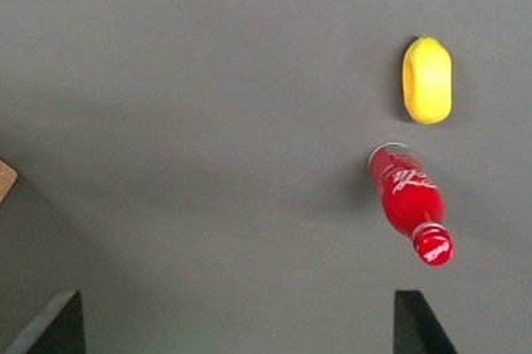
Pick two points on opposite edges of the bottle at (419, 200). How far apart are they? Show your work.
Physical size ≈ 4.9 cm
Endpoints: (387, 217), (437, 192)
Apparent size = √((437 − 387)² + (217 − 192)²) = 56 px
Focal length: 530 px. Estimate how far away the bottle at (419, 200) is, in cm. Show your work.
Distance from the camera = focal length × physical size ÷ apparent size = 530 × 4.9 ÷ 56 = 46.4 cm
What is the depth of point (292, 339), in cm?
63.6
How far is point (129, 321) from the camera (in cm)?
63.4
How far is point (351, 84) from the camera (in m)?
0.55
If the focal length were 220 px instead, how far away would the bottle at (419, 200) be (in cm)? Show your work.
Distance from the camera = focal length × physical size ÷ apparent size = 220 × 4.9 ÷ 56 = 19.2 cm
